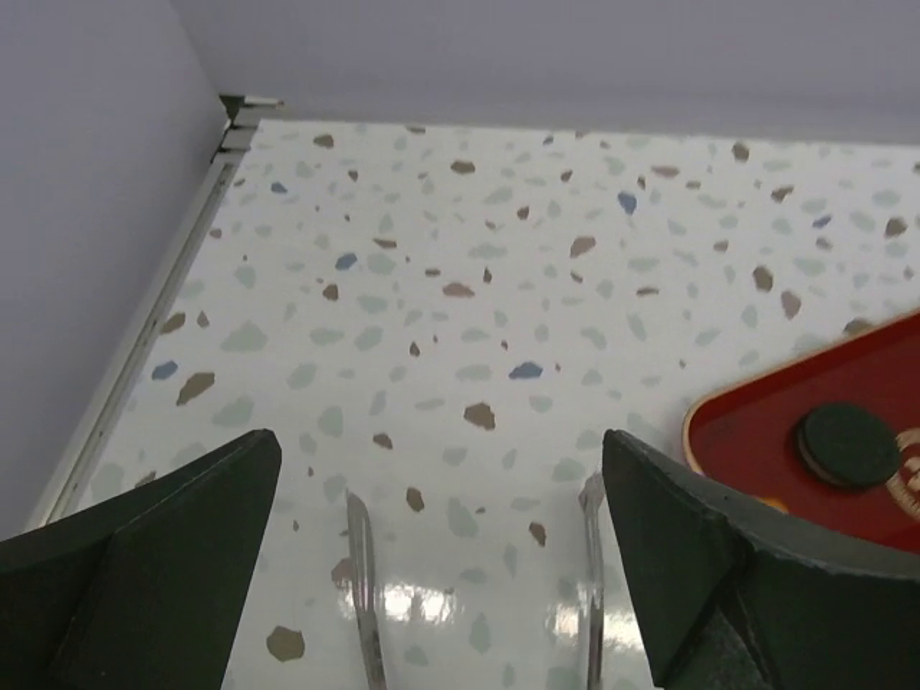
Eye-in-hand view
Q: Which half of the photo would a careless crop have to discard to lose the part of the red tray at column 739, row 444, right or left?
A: right
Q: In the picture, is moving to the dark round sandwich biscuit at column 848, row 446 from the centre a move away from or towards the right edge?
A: towards
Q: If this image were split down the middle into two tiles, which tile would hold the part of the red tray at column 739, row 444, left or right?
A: right
